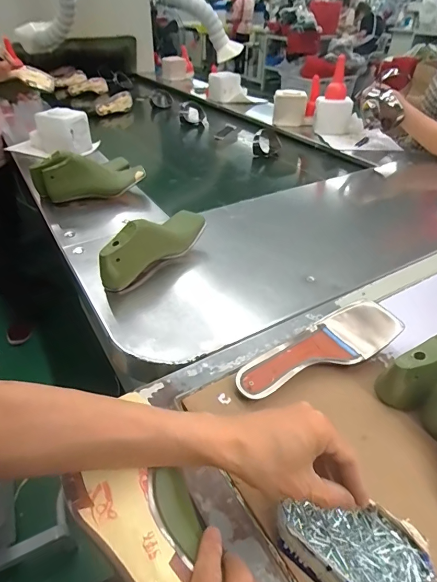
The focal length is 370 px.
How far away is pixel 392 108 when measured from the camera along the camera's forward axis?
119.5 centimetres

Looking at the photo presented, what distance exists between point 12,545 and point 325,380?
85.9cm

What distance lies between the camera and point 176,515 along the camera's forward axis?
11.94 inches

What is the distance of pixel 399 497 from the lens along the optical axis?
371 mm

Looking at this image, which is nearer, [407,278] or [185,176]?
[407,278]

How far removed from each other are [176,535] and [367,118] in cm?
141.8

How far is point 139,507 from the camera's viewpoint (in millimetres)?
293

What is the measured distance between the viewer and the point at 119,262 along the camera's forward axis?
60.0cm

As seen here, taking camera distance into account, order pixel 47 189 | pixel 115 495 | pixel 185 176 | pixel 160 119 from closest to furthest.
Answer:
pixel 115 495, pixel 47 189, pixel 185 176, pixel 160 119

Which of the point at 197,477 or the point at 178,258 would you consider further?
the point at 178,258

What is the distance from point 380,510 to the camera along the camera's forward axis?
1.114ft

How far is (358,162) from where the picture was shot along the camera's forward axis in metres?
1.34

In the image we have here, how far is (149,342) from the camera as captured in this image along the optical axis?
0.54 m

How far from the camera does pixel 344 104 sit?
138.0cm

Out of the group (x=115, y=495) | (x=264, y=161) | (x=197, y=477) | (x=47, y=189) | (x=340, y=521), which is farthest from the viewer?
(x=264, y=161)

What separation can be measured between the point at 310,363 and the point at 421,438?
0.482 feet

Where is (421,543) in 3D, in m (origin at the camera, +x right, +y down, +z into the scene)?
(0.172, 0.215, 0.318)

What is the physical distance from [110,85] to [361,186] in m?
1.63

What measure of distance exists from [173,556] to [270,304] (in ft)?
1.32

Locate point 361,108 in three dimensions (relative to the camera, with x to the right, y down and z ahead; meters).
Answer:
(0.495, -0.629, 1.291)

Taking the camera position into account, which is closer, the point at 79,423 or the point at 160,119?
the point at 79,423

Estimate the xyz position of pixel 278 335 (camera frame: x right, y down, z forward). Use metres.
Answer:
(0.089, 0.066, 0.553)
